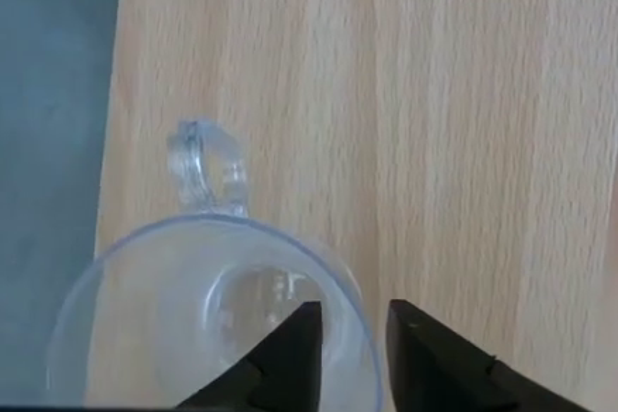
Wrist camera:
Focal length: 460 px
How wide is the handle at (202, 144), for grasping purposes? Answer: 3.2 cm
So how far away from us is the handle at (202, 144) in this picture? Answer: 18.3 cm
